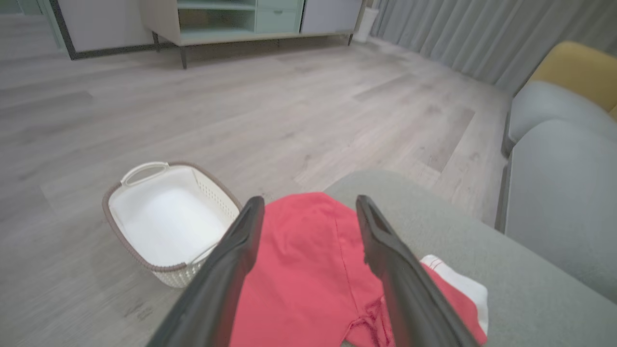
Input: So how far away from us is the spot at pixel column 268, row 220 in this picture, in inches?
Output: 12.1 inches
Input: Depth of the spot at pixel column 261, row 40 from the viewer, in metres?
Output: 2.050 metres
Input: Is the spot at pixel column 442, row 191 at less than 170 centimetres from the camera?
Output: Yes
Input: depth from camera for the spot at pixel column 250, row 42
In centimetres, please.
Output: 196.4 centimetres
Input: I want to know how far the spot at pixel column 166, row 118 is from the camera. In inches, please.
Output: 39.8 inches
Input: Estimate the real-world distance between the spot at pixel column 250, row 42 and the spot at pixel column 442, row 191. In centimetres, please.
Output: 187.7 centimetres
